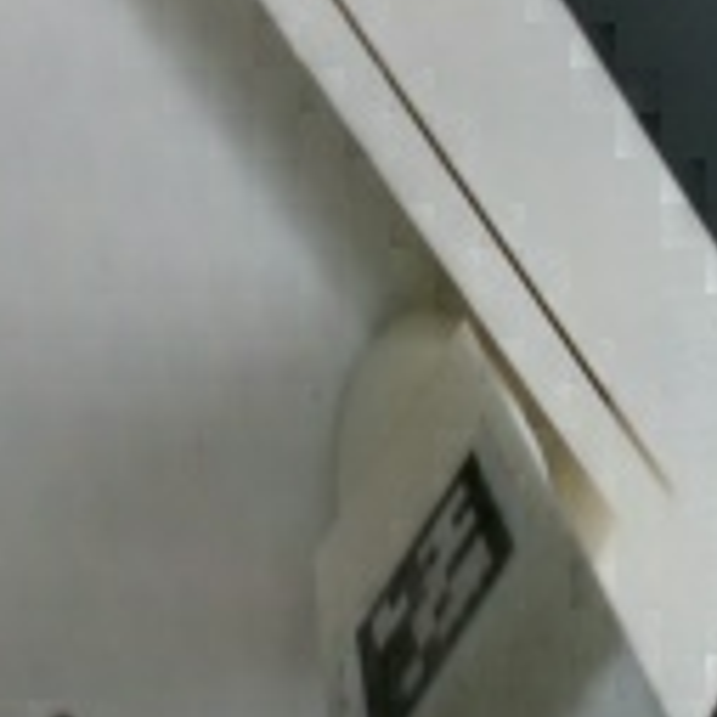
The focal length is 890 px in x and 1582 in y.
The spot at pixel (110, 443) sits 15.5 cm from the camera.
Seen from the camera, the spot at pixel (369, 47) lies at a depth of 12.4 cm.
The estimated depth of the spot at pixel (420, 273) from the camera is 15.4 cm.
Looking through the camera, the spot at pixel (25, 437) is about 15.3 cm away.
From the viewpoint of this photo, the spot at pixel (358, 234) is 15.3 cm away.
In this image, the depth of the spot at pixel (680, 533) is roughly 13.9 cm.
